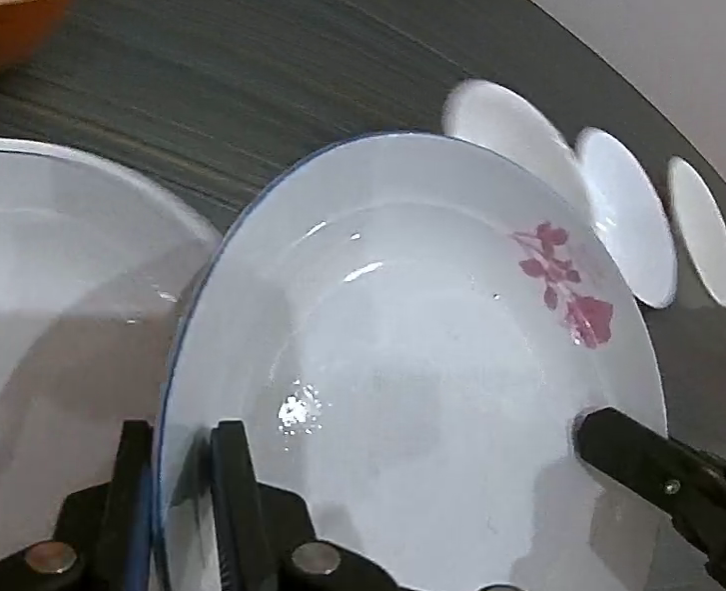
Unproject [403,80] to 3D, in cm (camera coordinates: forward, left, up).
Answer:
(34.5, -2.9, 12.3)

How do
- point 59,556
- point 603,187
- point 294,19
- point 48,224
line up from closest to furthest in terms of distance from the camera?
point 59,556
point 48,224
point 294,19
point 603,187

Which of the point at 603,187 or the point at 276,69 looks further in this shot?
the point at 603,187

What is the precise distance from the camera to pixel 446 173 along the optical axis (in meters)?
0.176

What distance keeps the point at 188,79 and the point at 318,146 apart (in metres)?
0.070

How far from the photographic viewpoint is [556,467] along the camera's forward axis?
0.197 m

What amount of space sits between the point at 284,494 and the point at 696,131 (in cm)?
98.8

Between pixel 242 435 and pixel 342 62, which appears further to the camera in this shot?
pixel 342 62

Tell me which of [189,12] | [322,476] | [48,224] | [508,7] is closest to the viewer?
[322,476]

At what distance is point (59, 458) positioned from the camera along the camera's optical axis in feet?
0.559

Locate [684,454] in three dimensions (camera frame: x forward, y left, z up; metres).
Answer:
(0.175, -0.108, -0.050)

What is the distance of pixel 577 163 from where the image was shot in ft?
1.070

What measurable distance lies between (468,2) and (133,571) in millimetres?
453

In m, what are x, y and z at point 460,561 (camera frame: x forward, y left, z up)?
(0.170, -0.033, -0.077)

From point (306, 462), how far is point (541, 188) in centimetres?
11.0

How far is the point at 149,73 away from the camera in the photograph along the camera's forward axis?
0.245 m

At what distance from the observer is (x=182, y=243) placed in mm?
190

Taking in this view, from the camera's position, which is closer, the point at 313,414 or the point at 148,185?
the point at 313,414

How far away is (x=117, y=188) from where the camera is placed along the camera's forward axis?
0.593 ft

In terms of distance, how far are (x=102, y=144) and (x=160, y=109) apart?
34mm

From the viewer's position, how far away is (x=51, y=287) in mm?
175

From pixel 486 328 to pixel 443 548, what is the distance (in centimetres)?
6.8

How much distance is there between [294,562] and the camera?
7.8cm
